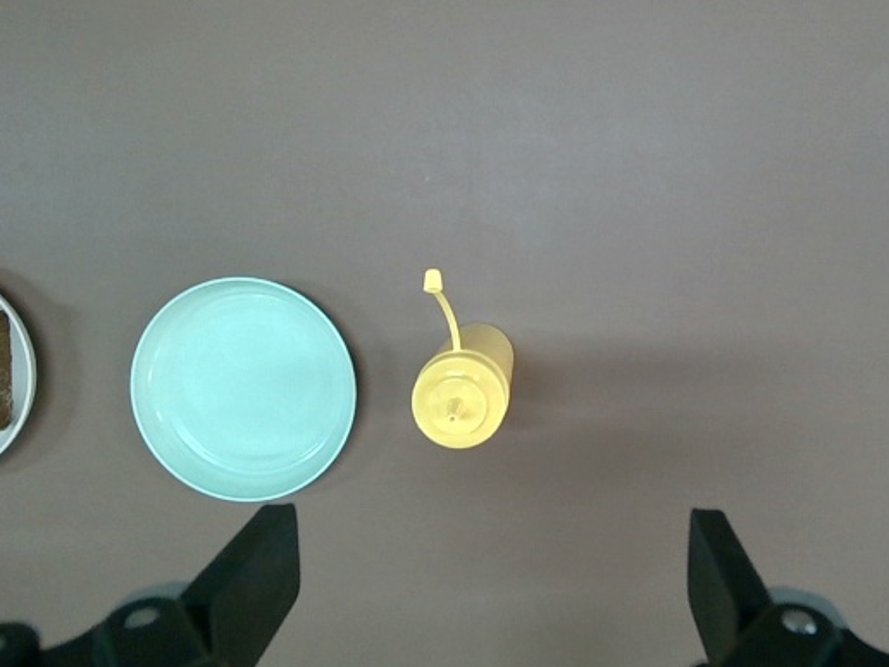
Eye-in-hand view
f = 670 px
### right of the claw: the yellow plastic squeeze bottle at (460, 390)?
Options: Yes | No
No

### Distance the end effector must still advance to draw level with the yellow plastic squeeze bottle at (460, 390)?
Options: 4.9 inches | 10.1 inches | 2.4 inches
10.1 inches

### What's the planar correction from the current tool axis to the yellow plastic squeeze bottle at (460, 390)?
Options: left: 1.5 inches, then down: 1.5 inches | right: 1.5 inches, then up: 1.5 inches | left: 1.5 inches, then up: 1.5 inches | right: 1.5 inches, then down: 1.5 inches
left: 1.5 inches, then down: 1.5 inches

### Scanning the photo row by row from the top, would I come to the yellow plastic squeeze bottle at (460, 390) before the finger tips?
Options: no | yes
yes

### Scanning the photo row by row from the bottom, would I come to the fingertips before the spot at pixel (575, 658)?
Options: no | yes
no

